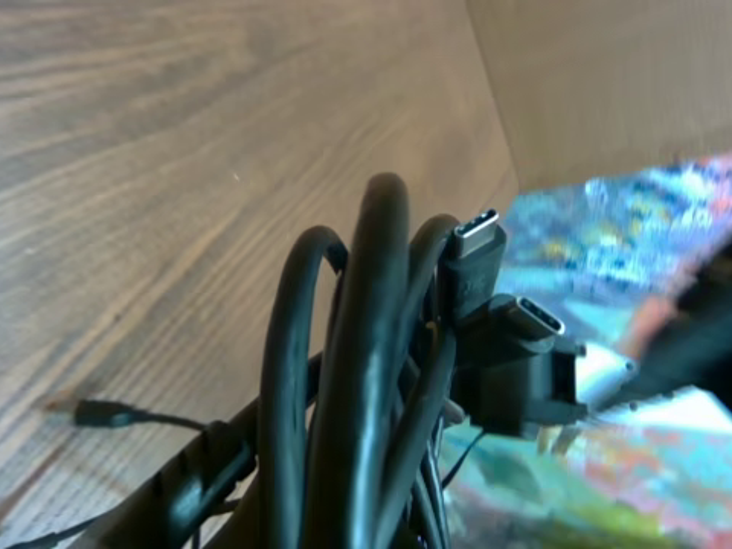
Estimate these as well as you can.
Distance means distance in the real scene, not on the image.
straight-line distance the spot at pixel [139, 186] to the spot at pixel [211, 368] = 12.8 cm.
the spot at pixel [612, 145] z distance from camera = 83.3 cm.
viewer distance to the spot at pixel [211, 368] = 33.0 cm.
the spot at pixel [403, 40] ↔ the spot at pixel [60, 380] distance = 54.2 cm.
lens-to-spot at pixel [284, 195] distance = 40.9 cm.
